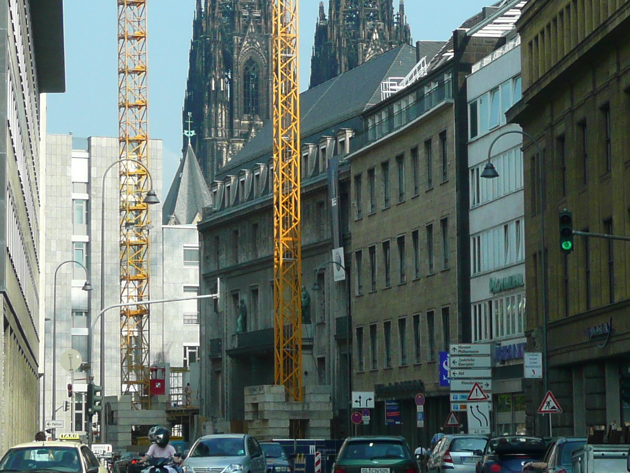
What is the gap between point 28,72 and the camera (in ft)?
219

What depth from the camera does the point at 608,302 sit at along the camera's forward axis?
60336 mm

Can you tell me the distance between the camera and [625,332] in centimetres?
5682

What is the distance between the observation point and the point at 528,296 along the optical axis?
7155cm

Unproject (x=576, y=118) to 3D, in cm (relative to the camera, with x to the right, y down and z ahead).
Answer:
(889, -400, 6443)

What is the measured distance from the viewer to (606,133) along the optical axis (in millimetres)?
61040

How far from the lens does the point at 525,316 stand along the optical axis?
73.6m

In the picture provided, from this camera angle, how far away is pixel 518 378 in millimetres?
74619

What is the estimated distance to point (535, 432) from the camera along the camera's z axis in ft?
232

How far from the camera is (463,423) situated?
80031 mm
